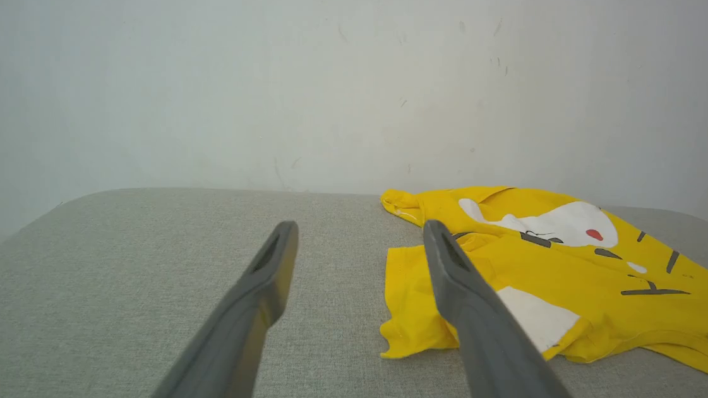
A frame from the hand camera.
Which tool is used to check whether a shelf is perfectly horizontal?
A spirit level.
Could you figure out which of the pale wall located at <347, 79> and the spot at <154, 235> is farther away?
The pale wall located at <347, 79>.
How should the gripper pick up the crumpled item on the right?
Pinch a raised fold or a loose edge between the fingers and lift slowly so that it doesn't slip or snag.
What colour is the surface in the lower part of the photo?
The surface is grey.
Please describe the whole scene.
A crumpled yellow cloth with white, black and red markings lies on the right side of a flat grey surface. The left side of the surface is empty, and a plain pale wall stands behind it. Two dark gripper fingers reach in from the bottom of the view.
